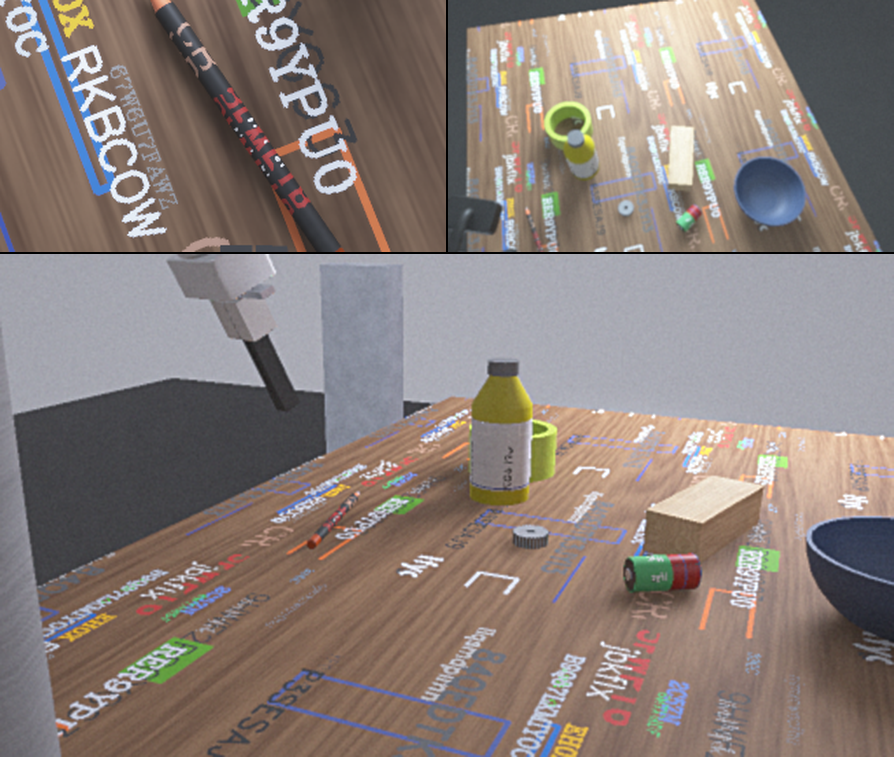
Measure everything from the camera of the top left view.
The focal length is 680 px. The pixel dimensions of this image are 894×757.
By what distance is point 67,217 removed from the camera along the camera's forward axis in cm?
25.9

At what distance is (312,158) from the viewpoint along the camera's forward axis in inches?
10.23

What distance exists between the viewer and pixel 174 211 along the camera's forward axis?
0.847 ft

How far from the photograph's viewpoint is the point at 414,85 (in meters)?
0.263

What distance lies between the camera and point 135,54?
10.49 inches

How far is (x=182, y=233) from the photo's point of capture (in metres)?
0.257

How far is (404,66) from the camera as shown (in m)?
0.264
